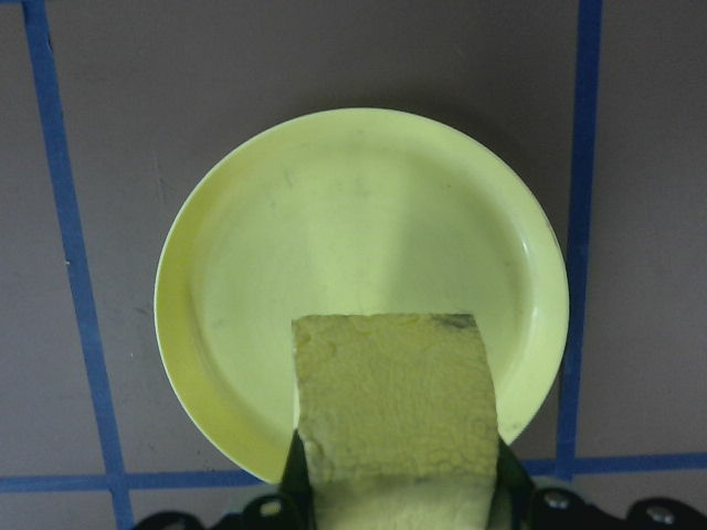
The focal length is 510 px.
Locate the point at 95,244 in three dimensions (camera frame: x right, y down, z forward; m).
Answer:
(-0.124, -0.009, 0.241)

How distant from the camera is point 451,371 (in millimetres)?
133

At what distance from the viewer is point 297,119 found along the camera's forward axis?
212 millimetres

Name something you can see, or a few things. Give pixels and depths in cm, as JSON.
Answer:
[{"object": "yellow block", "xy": [392, 414], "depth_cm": 12.6}, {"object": "yellow plate", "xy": [331, 243], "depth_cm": 23.8}]

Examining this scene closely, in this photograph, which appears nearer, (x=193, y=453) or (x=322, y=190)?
(x=322, y=190)

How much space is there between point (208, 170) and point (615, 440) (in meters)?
0.246

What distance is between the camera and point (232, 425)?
0.827 feet

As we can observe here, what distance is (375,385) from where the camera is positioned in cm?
13.0

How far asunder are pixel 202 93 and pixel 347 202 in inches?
3.12

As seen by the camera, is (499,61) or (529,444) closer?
(499,61)

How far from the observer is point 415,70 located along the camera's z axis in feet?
0.727

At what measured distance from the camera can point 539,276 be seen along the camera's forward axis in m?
0.234

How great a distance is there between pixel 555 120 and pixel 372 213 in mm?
91

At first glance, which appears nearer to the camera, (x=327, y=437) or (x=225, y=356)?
(x=327, y=437)

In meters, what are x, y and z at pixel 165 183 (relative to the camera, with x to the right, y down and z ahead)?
(-0.088, -0.037, 0.234)

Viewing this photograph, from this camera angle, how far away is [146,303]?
0.814ft

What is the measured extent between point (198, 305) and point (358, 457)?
0.483ft

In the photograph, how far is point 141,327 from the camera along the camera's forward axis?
0.251 m
